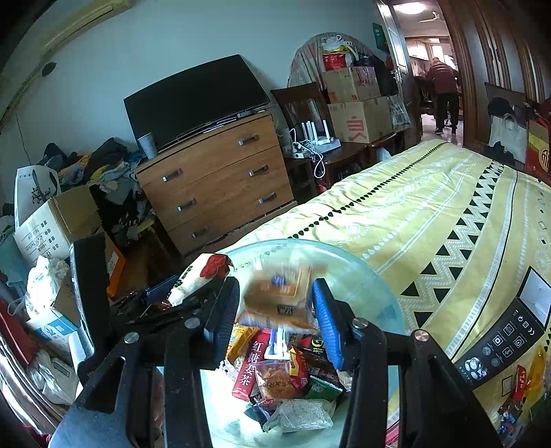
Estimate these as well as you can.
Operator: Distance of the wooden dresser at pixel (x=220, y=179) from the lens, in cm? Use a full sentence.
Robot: The distance between the lens and the wooden dresser at pixel (x=220, y=179) is 105.6 centimeters.
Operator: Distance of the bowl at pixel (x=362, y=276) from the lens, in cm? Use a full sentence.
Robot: The distance between the lens and the bowl at pixel (x=362, y=276) is 28.9 centimeters.
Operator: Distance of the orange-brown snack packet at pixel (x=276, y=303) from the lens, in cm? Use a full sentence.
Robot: The distance between the lens and the orange-brown snack packet at pixel (x=276, y=303) is 11.3 centimeters.
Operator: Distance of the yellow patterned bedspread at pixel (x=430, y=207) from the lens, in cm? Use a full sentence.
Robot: The distance between the lens and the yellow patterned bedspread at pixel (x=430, y=207) is 49.6 centimeters.
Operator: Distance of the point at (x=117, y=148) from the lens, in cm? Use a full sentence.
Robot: The distance between the lens and the point at (x=117, y=148) is 93.2 centimeters.
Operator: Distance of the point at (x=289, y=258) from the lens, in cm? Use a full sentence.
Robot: The distance between the lens and the point at (x=289, y=258) is 37.3 centimeters.
